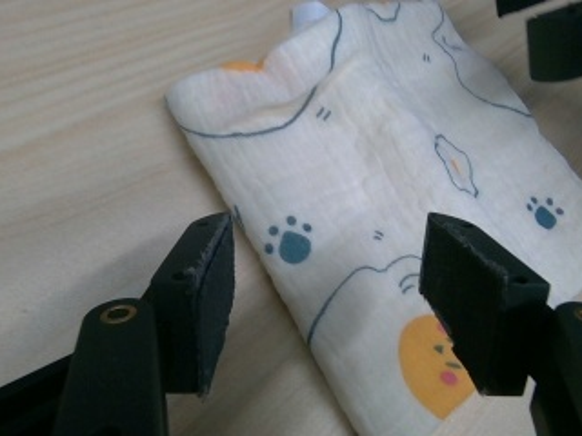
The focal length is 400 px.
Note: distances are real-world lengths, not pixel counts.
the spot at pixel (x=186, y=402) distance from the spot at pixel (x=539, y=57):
0.157 m.
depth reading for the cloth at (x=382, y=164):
0.145 m.
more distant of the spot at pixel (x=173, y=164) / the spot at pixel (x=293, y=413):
The spot at pixel (x=173, y=164).
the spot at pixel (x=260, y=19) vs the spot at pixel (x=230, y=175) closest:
The spot at pixel (x=230, y=175).
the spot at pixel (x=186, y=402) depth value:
0.110 m.
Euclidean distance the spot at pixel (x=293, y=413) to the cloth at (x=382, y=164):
0.089 m.
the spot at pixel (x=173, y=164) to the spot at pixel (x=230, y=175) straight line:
0.023 m.
